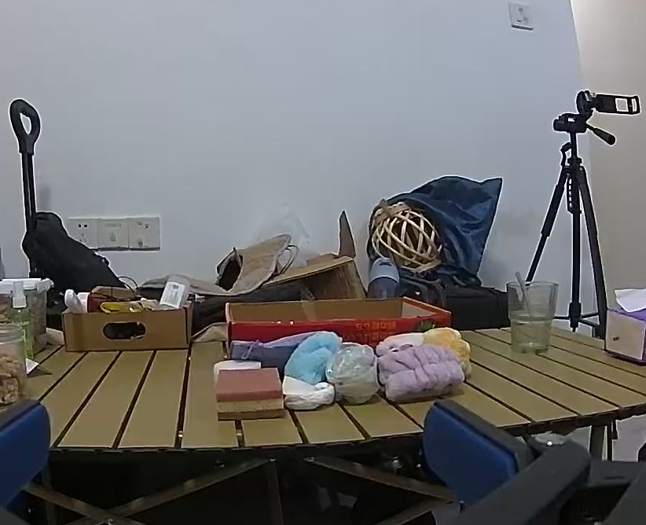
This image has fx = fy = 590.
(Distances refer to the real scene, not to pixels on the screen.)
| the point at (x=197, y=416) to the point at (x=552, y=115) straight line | 162 centimeters |
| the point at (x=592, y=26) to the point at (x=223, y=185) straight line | 251 centimeters |
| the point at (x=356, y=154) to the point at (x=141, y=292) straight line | 75 centimeters |
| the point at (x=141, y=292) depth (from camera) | 122 centimeters |
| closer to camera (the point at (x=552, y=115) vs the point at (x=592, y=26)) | The point at (x=552, y=115) |
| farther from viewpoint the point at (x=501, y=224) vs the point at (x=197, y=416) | The point at (x=501, y=224) |
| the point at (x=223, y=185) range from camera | 159 centimeters |
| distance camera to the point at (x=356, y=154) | 166 centimeters |
